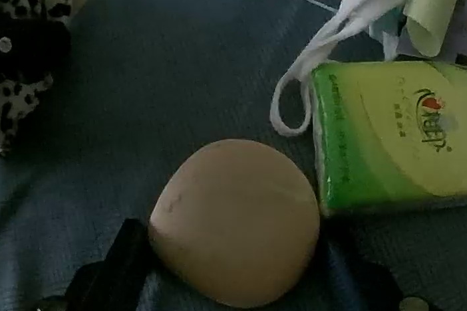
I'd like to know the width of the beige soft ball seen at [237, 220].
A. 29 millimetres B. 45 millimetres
B
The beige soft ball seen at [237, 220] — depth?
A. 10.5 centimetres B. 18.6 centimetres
A
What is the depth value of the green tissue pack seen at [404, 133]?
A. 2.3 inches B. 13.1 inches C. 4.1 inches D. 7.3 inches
C
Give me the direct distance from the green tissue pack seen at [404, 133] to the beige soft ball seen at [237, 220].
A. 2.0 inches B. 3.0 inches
A
